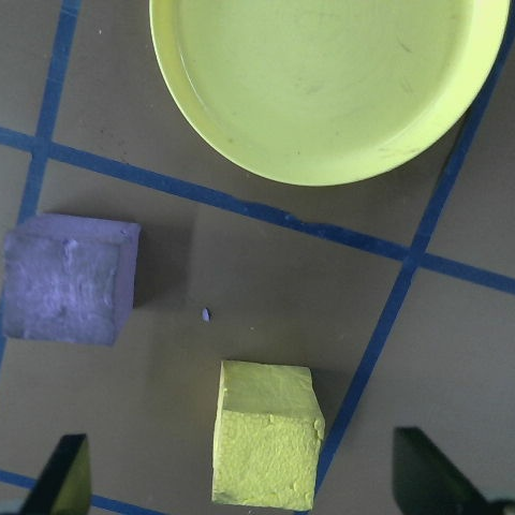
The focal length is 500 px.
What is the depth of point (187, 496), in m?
0.359
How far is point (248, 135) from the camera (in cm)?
28.1
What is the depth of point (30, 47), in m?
0.283
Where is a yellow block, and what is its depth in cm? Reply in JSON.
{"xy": [267, 435], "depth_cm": 27.2}
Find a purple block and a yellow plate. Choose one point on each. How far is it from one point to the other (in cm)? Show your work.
Purple block: pixel (70, 279), depth ≈ 25.5 cm
Yellow plate: pixel (326, 75), depth ≈ 27.7 cm
Offset in the image plane ≈ 17.8 cm
Depth offset = 27.7 - 25.5 = 2.2 cm
Total distance = sqrt(offset in the image plane^2 + depth offset^2) = sqrt(17.8^2 + 2.2^2) = 17.9 cm
